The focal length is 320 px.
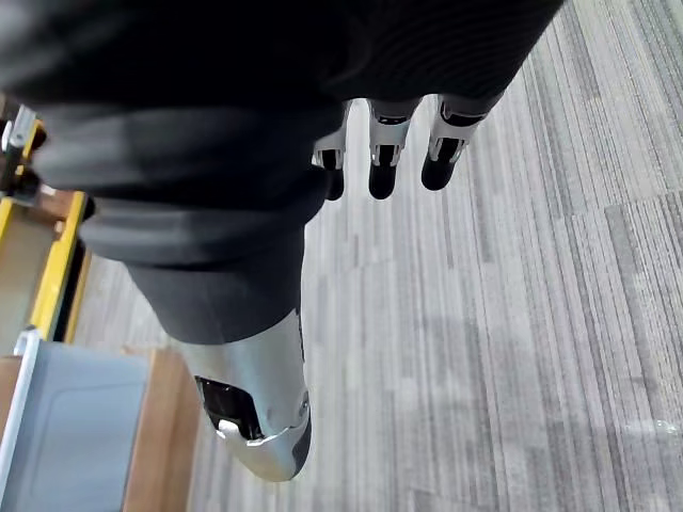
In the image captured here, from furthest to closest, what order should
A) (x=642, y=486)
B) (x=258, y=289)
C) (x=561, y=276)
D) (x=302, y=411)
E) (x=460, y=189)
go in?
(x=460, y=189) → (x=561, y=276) → (x=642, y=486) → (x=302, y=411) → (x=258, y=289)

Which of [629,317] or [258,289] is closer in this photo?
[258,289]

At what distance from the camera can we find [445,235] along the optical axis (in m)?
0.709

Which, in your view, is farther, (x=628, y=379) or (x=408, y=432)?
(x=408, y=432)

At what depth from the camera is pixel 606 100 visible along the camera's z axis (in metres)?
0.574

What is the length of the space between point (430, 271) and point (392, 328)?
15.3 cm

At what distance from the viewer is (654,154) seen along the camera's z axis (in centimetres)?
51.3

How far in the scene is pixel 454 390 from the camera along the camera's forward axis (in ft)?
2.044

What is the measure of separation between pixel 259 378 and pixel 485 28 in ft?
0.263

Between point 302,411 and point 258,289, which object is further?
point 302,411

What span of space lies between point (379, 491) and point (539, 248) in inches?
22.46

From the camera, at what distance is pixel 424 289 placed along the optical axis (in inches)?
28.08

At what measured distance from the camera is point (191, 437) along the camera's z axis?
1.092m

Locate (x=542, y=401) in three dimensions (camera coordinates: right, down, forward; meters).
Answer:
(0.338, 0.220, 0.532)

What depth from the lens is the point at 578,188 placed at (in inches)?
22.48

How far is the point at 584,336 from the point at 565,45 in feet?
1.839

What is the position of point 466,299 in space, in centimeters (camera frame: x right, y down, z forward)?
(26.3, 6.5, 64.8)

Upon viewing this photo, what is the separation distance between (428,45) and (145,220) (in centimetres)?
5.7

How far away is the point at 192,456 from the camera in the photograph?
108.6cm

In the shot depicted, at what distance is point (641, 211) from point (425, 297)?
14.75 inches

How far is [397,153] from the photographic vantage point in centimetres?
14.7

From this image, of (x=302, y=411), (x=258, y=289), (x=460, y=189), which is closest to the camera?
(x=258, y=289)

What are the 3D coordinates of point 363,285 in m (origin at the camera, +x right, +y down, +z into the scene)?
(0.075, 0.048, 0.822)
